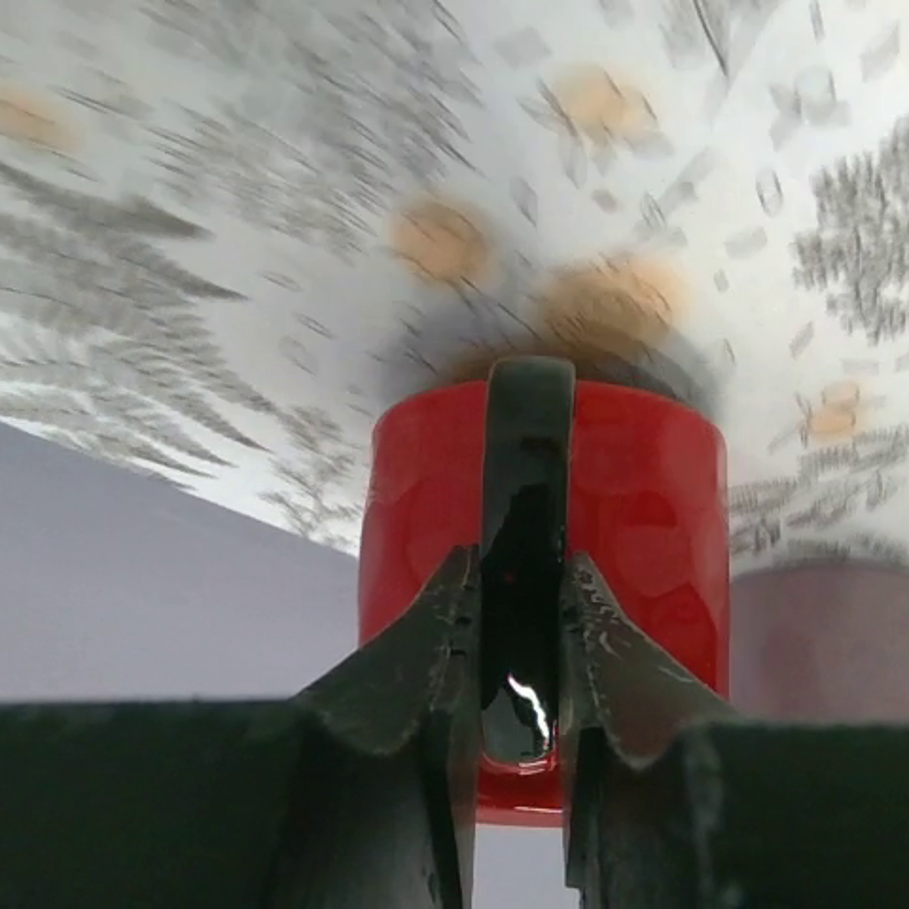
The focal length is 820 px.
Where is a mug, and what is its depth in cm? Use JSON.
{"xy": [542, 464], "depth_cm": 13.0}
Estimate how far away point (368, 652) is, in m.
0.094
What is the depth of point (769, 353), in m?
0.184
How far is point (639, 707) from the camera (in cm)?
7.8
